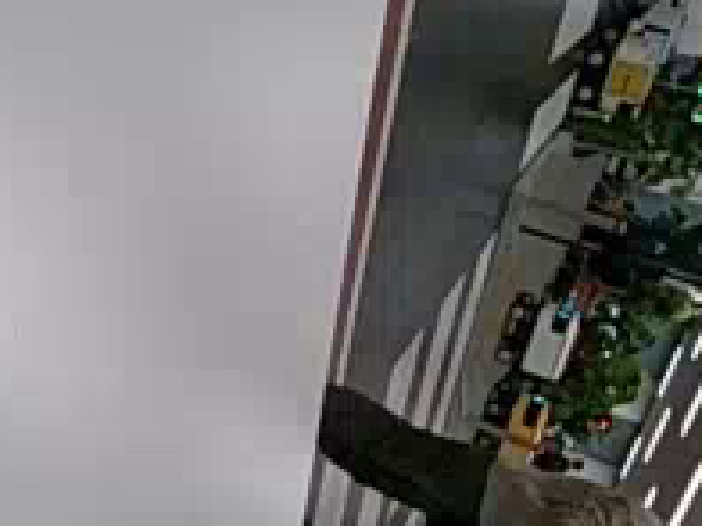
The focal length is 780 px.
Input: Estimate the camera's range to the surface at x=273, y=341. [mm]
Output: 543 mm.
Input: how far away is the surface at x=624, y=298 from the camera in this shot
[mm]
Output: 9085 mm.
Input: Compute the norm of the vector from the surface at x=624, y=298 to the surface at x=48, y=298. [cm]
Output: 933.5 cm.
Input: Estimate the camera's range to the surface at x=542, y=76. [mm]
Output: 5990 mm.
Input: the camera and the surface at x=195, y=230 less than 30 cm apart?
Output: Nope.
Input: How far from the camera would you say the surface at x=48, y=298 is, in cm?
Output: 30.3 cm.
